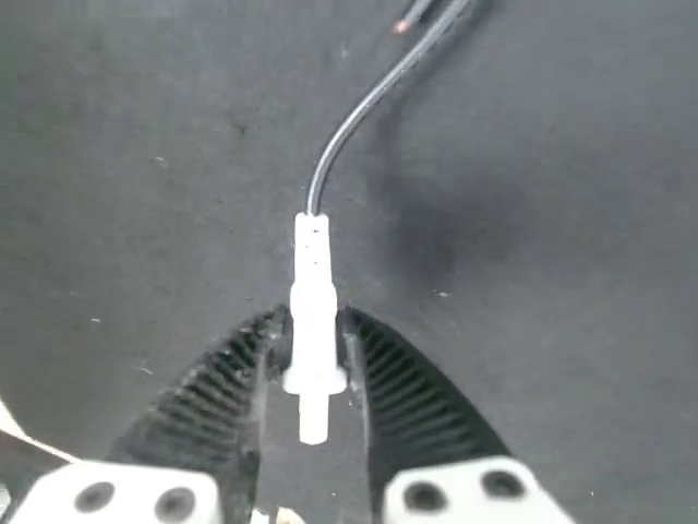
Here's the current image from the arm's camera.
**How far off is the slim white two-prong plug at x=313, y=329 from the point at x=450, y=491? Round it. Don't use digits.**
six centimetres

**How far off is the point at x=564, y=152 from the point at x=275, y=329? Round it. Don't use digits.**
nine centimetres

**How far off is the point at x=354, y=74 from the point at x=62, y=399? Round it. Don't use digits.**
nineteen centimetres

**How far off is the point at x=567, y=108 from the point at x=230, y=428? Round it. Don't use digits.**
eleven centimetres

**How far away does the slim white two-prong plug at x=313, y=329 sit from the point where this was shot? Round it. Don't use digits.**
thirteen centimetres

